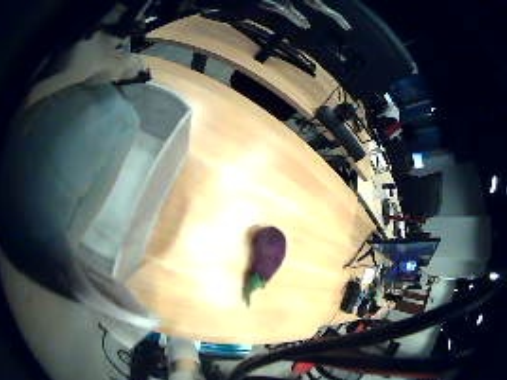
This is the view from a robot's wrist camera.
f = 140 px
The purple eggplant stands 74 millimeters high.
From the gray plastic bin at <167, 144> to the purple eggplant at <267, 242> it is 280 millimeters.
